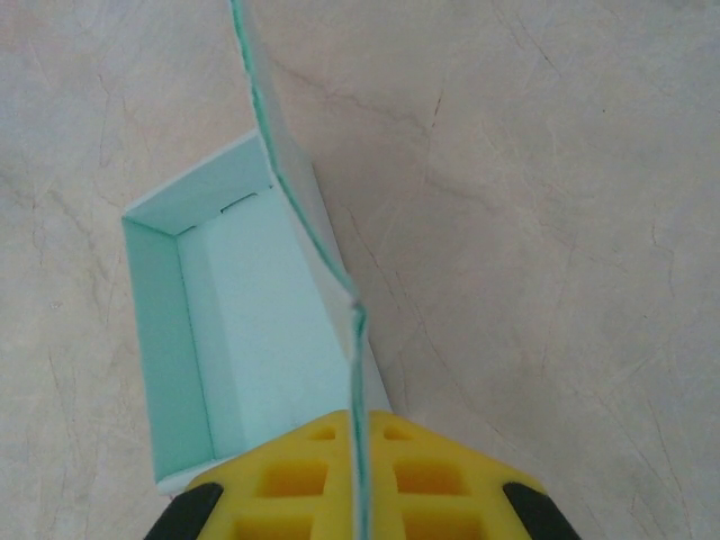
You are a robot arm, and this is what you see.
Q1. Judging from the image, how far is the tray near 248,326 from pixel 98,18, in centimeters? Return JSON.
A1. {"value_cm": 31.8}

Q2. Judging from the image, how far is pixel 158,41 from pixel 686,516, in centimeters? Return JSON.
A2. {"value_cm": 41.8}

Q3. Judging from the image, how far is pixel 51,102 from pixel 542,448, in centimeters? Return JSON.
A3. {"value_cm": 43.0}

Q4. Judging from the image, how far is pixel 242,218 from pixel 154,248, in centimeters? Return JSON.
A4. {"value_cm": 5.2}

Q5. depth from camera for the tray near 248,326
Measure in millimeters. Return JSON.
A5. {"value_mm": 236}

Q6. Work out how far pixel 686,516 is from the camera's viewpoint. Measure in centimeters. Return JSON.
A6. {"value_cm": 16.2}

